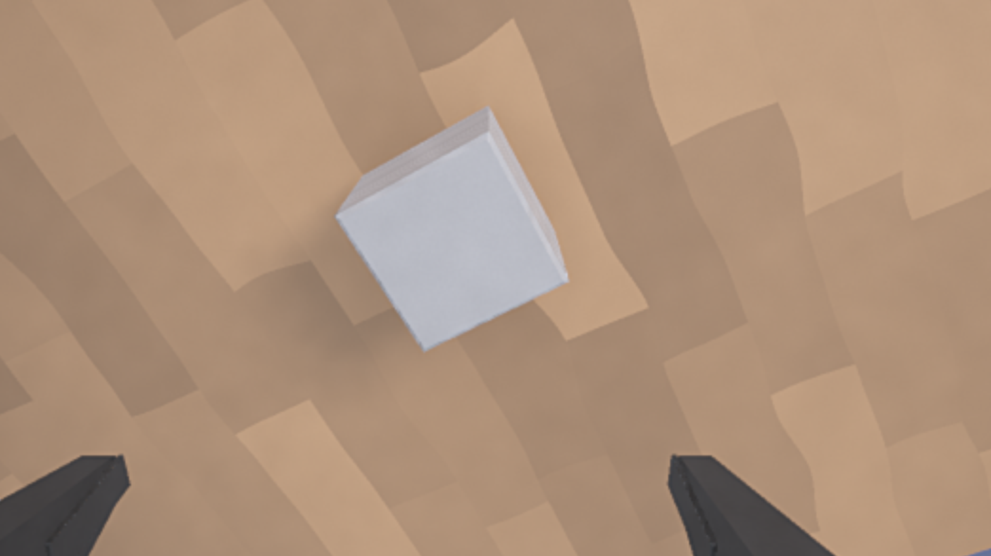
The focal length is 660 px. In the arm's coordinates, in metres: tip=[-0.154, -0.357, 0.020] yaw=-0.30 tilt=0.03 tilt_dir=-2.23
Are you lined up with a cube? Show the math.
Cube: pixel (454, 232)
Spot straight below the gripper: (435, 272)
Offset right in the picture ≈ 0.005 m
Offset up in the picture ≈ 0.011 m
Picture right, in the arm's axes = (cos(yaw), sin(yaw)) = (cos(-0.30), sin(-0.30)) = (0.955, -0.296)
Picture up, in the arm's axes = (-sin(yaw), cos(yaw)) = (0.296, 0.955)
Move = offset right · picture right + offset up · picture up = 0.005 · (0.955, -0.296) + 0.011 · (0.296, 0.955) = (0.008, 0.009) m
New position = tip + move = (-0.154, -0.357) + (0.008, 0.009) = (-0.146, -0.348) m
Distance to move = √(0.008² + 0.009²) = 0.012 m
Lined up (within 0.02 m)? 0.012 < 0.02, so yes
